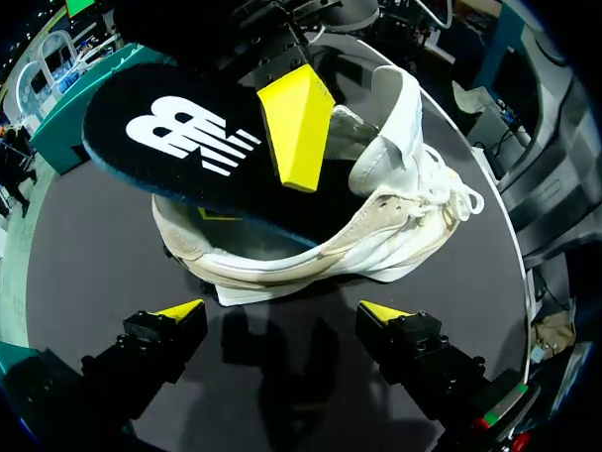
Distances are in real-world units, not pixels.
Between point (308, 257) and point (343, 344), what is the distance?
0.366ft

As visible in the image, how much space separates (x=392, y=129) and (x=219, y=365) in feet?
0.685

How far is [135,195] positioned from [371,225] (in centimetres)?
27.8

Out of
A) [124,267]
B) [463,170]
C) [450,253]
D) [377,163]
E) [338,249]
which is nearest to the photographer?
[377,163]

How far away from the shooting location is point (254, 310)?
171mm

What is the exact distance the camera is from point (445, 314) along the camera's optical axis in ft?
0.574

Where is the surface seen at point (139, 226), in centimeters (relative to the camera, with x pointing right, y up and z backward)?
(-19.1, 0.0, -19.4)

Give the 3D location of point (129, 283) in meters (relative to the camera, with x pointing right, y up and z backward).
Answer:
(-0.187, -0.063, -0.165)

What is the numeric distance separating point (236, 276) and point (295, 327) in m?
0.092

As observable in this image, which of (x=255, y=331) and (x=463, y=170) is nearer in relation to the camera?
(x=255, y=331)

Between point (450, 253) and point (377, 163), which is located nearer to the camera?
point (377, 163)

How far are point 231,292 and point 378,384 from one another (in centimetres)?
16.1

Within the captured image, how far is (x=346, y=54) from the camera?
1.492 ft

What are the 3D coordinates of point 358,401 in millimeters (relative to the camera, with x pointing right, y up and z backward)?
(56, -162, -137)

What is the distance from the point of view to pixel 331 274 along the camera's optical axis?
0.420 feet

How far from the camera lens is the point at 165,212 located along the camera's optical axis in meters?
0.081

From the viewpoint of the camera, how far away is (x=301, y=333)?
0.165m

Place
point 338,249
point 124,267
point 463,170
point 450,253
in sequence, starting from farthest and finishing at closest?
point 463,170
point 450,253
point 124,267
point 338,249

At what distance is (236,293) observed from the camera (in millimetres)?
154

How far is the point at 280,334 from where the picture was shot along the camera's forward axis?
0.163 m

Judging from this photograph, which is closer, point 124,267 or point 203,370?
point 203,370

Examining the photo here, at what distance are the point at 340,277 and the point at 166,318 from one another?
0.153m

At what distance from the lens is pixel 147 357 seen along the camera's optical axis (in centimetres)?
4.3
